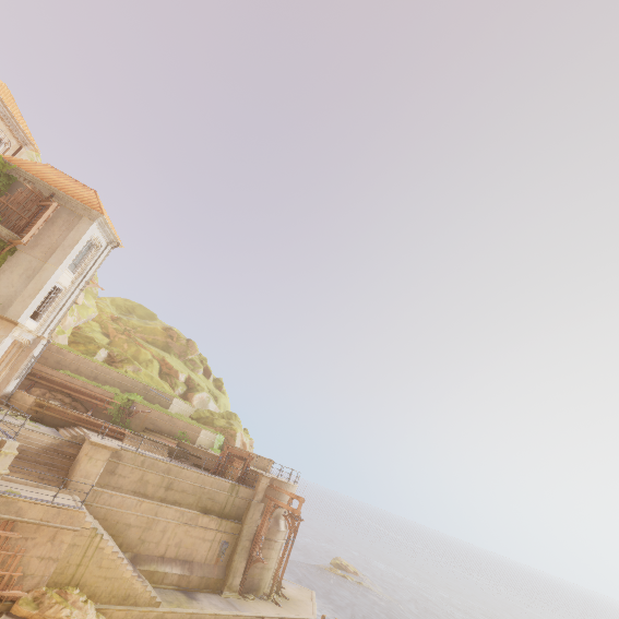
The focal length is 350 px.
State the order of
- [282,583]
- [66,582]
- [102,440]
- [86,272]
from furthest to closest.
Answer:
[282,583], [86,272], [102,440], [66,582]

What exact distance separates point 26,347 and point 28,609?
14.7m

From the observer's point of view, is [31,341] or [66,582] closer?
[66,582]

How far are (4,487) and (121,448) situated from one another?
16.6 ft

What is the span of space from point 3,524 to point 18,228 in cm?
1654

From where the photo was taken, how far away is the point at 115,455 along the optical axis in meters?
18.7

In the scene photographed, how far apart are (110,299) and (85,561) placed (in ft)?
111

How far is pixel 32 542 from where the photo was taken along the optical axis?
548 inches

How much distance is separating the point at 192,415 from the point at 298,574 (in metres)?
24.7

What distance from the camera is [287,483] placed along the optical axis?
84.1ft

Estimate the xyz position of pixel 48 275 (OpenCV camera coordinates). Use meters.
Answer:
(-16.00, -2.00, 21.79)

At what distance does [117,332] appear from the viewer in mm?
37363

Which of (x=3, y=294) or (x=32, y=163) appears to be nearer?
(x=3, y=294)

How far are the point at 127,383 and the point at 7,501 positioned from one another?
14.6 metres

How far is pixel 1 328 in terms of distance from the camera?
20.0 m

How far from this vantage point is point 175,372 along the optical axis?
37.0 m

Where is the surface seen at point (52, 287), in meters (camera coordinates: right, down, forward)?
(-17.79, -1.43, 24.60)

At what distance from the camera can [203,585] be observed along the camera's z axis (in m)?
20.4

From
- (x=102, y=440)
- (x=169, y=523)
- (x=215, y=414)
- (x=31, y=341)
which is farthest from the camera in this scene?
(x=215, y=414)

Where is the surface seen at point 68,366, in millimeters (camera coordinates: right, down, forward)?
(-17626, 4235, 25727)

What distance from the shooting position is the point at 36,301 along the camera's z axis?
21420 mm

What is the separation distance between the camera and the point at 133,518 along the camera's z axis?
18.7 metres

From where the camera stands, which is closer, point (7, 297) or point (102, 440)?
point (102, 440)
